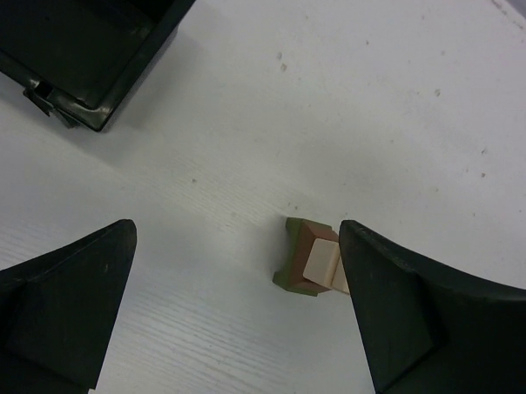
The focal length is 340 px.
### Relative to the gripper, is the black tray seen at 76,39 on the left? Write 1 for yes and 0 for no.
1

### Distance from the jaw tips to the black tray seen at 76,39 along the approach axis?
17.3 centimeters forward.

